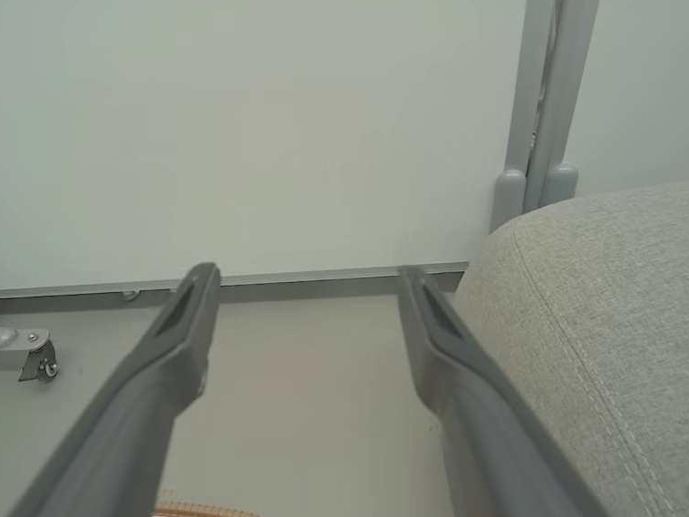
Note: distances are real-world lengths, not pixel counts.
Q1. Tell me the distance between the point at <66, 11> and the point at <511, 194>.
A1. 62.4 cm

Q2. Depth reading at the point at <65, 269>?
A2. 72.4 cm

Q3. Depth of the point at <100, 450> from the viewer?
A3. 6.2 cm

